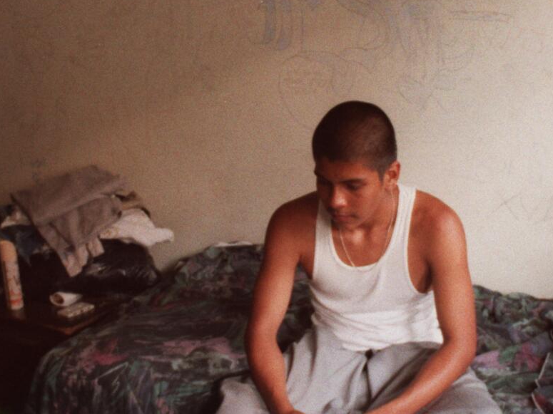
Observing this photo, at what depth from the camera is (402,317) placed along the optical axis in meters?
1.79

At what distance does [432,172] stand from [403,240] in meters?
0.79

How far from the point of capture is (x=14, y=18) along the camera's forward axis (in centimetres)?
290

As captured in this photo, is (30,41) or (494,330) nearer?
(494,330)

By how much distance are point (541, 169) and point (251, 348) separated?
46.7 inches

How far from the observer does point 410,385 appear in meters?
1.63

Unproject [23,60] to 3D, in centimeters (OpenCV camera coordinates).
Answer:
(-100, -58, 294)

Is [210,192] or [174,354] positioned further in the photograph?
[210,192]

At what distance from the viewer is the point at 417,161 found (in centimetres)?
243

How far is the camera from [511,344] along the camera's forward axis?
2.08 meters

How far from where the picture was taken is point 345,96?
8.10 feet

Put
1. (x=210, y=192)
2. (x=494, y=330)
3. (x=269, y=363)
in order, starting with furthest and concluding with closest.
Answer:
(x=210, y=192) > (x=494, y=330) > (x=269, y=363)

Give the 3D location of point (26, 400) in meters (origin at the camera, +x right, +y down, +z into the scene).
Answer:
(-0.73, 0.58, 2.14)

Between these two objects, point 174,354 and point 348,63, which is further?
point 348,63

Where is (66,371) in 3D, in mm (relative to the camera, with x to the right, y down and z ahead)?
(-583, 463, 2018)

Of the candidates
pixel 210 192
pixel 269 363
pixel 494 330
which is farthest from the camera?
pixel 210 192

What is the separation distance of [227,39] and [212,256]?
79cm

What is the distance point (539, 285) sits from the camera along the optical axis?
241cm

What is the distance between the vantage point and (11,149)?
3082 millimetres

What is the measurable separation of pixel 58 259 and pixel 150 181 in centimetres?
47

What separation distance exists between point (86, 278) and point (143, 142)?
576mm

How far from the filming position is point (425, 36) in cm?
232

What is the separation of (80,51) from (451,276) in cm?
182
